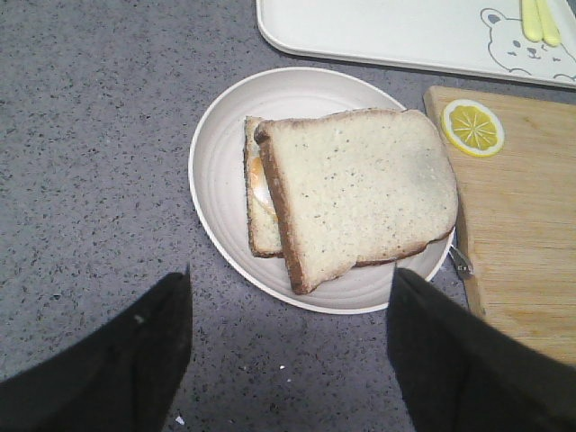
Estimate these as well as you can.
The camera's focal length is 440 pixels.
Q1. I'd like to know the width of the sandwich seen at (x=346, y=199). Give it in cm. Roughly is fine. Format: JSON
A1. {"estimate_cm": 11}

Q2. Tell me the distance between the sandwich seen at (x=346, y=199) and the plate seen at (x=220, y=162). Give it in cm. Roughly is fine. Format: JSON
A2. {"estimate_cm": 10}

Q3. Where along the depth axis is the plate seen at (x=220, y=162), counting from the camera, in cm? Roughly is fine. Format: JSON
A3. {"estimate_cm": 33}

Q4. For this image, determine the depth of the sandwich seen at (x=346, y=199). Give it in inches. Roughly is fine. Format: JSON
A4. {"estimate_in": 12}

